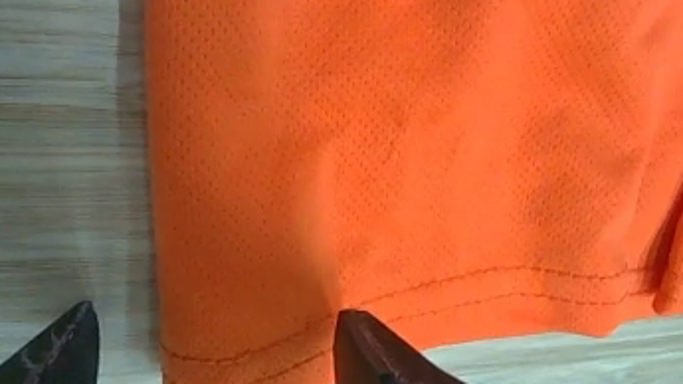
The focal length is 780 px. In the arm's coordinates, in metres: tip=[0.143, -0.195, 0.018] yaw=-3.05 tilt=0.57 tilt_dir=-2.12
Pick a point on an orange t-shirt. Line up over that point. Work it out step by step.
Orange t-shirt: at (509, 22)
Going straight down, the gripper lands at: (220, 329)
Offset right in the picture ≈ 0.057 m
Offset up in the picture ≈ 0.055 m
Picture right, in the arm's axes = (cos(yaw), sin(yaw)) = (cos(-3.05), sin(-3.05)) = (-0.996, -0.091)
Picture up, in the arm's axes = (-sin(yaw), cos(yaw)) = (0.091, -0.996)
Move = offset right × picture right + offset up × picture up = 0.057 × (-0.996, -0.091) + 0.055 × (0.091, -0.996) = (-0.052, -0.060) m
Target = tip + move = (0.143, -0.195) + (-0.052, -0.060) = (0.091, -0.255) m
Distance to move = √((-0.052)² + (-0.060)²) = 0.079 m
Lined up before the move (within 0.02 m)? 0.079 ≥ 0.02, so no
